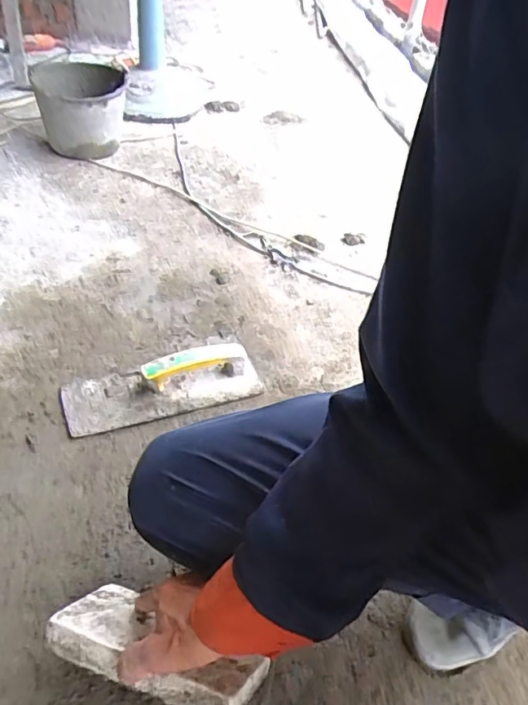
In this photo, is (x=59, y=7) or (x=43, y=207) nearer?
(x=43, y=207)

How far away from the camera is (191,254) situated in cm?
112.5

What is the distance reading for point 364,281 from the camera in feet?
3.561

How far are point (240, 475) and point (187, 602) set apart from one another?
11.7 cm

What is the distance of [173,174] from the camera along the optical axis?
1.423m

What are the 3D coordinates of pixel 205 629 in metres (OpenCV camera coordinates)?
(-0.046, 0.219, 0.418)

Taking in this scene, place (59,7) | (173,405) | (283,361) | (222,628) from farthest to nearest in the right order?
(59,7) > (283,361) > (173,405) > (222,628)

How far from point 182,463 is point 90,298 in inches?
24.10

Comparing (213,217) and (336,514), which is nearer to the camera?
(336,514)

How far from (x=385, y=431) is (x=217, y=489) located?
0.187 m

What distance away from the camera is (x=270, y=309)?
1.018m

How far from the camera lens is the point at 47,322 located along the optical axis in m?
0.943

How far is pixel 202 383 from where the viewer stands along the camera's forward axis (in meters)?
0.839

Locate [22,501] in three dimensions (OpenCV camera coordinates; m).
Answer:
(-0.306, 0.189, 0.674)

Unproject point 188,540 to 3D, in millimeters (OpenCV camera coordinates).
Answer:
(-67, 167, 472)

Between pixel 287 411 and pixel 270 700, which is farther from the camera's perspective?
pixel 270 700

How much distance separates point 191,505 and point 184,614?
0.088m

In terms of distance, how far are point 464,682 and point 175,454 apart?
39.8cm

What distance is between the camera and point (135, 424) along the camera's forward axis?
77.5cm

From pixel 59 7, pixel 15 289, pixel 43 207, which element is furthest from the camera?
pixel 59 7

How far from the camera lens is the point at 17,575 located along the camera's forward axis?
0.610m

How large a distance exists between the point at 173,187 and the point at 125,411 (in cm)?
76.5

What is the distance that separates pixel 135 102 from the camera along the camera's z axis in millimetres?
1671
